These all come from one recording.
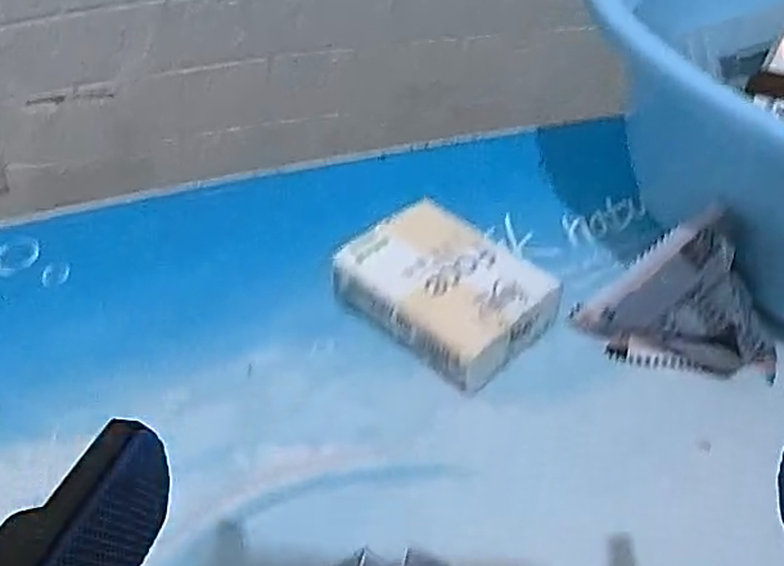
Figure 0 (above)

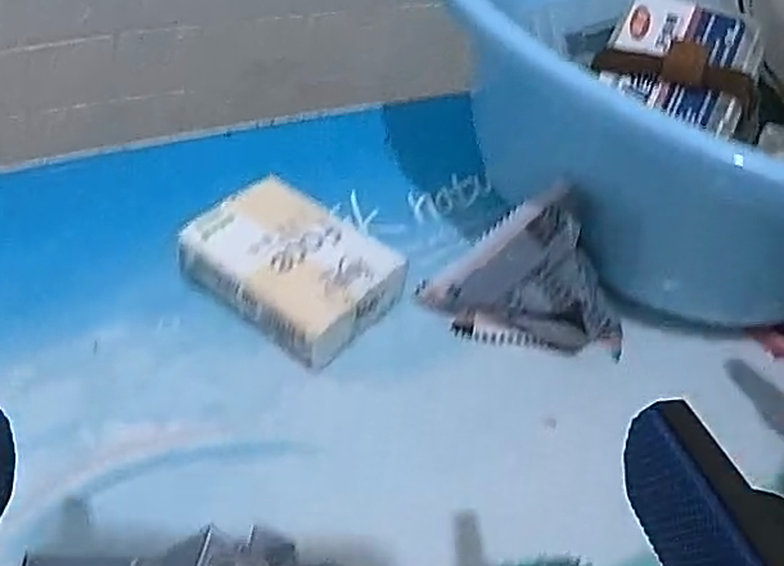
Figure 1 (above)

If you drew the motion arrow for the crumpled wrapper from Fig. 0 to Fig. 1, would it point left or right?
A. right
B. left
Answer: B
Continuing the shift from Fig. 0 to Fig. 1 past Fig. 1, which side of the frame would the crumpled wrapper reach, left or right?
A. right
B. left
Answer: B
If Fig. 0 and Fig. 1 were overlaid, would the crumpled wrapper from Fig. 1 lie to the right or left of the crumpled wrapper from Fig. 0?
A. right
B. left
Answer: B
